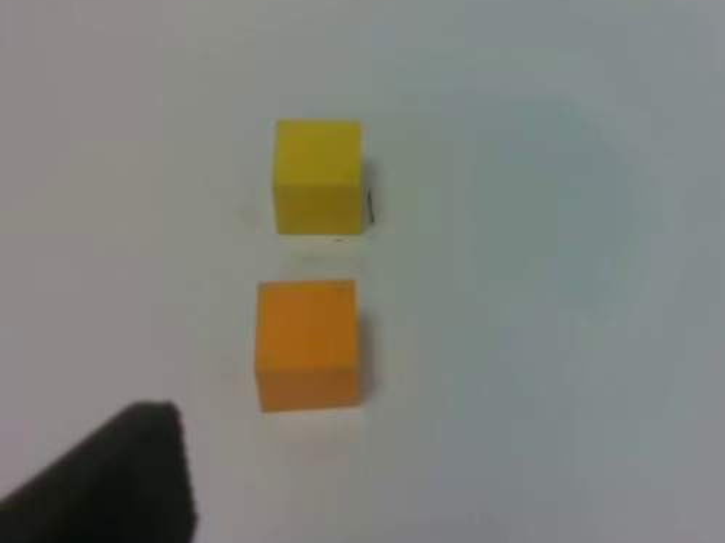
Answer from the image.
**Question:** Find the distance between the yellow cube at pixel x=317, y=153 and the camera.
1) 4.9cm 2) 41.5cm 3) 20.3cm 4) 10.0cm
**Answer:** 2

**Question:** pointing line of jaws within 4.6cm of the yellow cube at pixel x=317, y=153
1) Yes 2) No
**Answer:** 2

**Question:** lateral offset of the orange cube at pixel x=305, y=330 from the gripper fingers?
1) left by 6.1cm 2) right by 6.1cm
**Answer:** 1

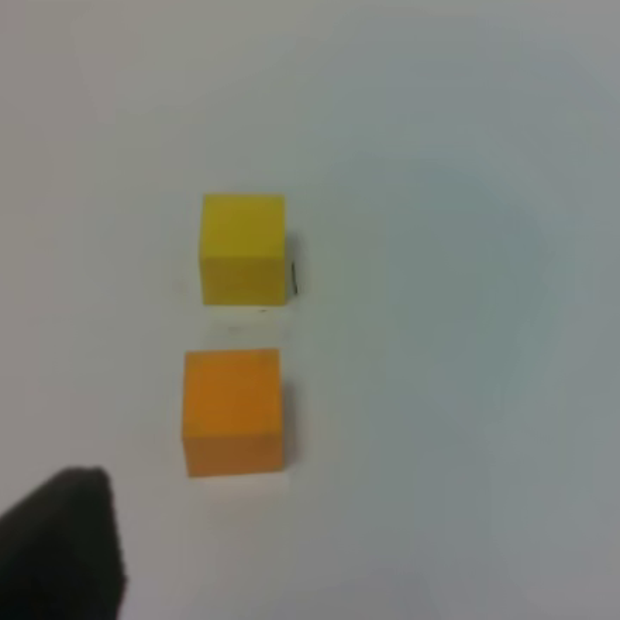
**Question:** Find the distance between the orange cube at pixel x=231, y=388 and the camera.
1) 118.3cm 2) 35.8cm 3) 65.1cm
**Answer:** 2

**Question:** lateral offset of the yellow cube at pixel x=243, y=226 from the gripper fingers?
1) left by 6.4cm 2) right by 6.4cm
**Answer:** 1

